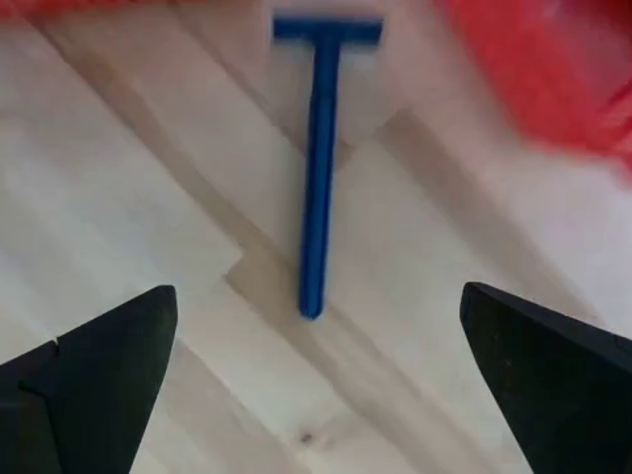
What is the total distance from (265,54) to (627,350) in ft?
0.480

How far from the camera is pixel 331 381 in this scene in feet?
0.582

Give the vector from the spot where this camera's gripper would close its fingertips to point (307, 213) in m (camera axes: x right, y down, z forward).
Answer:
(-0.007, -0.027, 0.053)

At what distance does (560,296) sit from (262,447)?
0.137m

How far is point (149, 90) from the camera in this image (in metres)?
0.163

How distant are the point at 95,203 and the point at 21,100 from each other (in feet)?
0.162

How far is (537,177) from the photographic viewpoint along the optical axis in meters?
0.175

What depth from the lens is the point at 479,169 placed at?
0.173 meters

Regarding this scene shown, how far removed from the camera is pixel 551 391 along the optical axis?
0.264ft

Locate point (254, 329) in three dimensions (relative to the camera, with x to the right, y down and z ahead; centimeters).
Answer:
(-2.5, 3.8, 17.4)

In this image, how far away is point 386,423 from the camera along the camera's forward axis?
180mm

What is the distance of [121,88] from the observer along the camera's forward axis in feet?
0.533

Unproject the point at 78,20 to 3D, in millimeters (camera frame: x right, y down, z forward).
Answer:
(-92, -84, 159)

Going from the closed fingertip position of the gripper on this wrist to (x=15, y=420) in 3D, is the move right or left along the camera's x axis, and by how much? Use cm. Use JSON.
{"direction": "left", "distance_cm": 4.0}

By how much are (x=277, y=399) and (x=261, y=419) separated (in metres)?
0.011

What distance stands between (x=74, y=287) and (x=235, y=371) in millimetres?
74

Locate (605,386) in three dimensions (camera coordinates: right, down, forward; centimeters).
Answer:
(4.5, 2.3, 6.9)

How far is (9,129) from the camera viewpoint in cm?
16.1

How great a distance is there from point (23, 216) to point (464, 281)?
0.591ft

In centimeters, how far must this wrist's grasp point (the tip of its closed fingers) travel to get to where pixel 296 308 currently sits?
6.6

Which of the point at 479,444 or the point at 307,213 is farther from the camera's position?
the point at 479,444

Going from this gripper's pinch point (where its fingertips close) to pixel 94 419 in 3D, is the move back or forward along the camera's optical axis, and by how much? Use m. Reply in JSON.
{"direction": "back", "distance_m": 0.043}

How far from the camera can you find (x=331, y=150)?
159 millimetres
